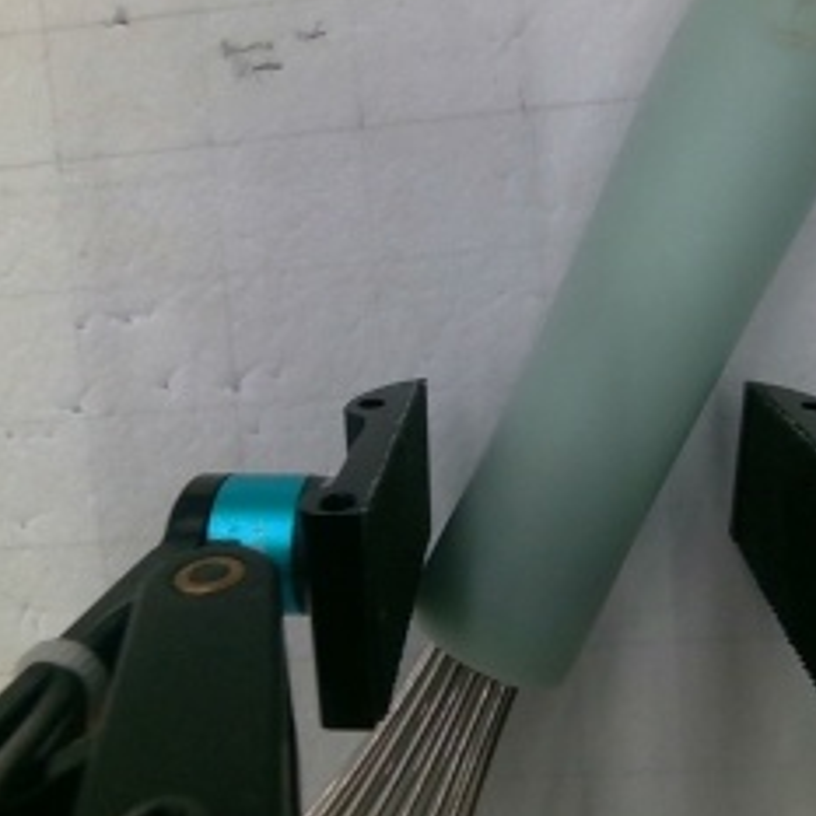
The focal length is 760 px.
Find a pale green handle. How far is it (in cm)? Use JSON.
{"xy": [754, 92], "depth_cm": 8.9}
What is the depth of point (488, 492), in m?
0.08
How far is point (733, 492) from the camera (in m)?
0.11
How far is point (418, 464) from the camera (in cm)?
8.9
